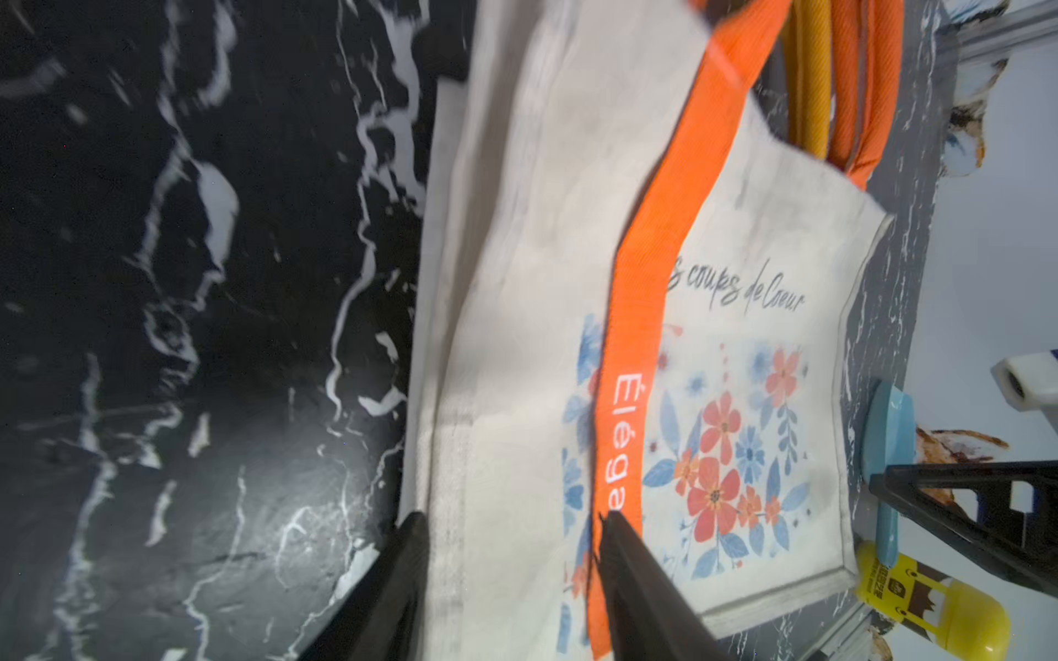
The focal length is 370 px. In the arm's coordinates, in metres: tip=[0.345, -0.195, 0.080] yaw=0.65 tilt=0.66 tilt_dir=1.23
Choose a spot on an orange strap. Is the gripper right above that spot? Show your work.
Orange strap: pixel (647, 286)
Spot straight below the gripper: (457, 467)
Gap right in the picture ≈ 0.087 m
Gap up in the picture ≈ 0.056 m
Picture right, in the arm's axes = (cos(yaw), sin(yaw)) = (cos(0.65), sin(0.65)) = (0.796, 0.605)
Picture up, in the arm's axes = (-sin(yaw), cos(yaw)) = (-0.605, 0.796)
Move = gap right · picture right + gap up · picture up = 0.087 · (0.796, 0.605) + 0.056 · (-0.605, 0.796) = (0.035, 0.097) m
Goal = tip + move = (0.345, -0.195) + (0.035, 0.097) = (0.380, -0.098) m
Distance to move = √(0.035² + 0.097²) = 0.103 m
Lined up (within 0.02 m)? 0.103 ≥ 0.02, so no
